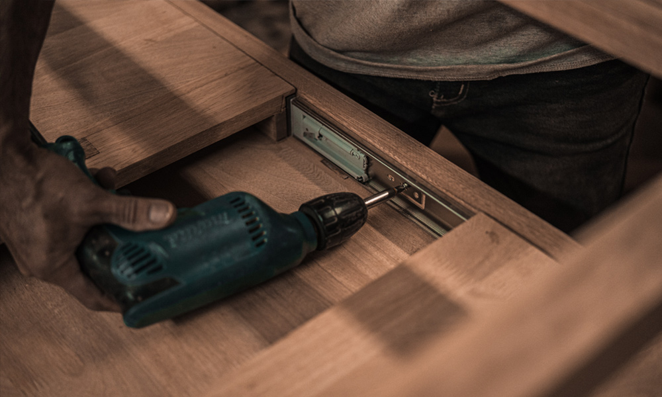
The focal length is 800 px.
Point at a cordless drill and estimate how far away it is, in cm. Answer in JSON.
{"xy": [208, 247], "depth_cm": 62.4}
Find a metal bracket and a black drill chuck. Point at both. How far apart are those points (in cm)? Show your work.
Metal bracket: pixel (372, 169), depth ≈ 78.5 cm
Black drill chuck: pixel (335, 217), depth ≈ 68.8 cm
Difference in the image plane ≈ 5.8 cm
Depth difference = 78.5 - 68.8 = 9.7 cm
Straight-line distance = sqrt(difference in the image plane^2 + depth difference^2) = sqrt(5.8^2 + 9.7^2) = 11.3 cm
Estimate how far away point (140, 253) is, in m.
0.611
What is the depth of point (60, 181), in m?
0.625
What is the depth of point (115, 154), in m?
0.748
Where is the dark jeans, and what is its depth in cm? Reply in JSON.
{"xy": [520, 128], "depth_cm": 93.0}
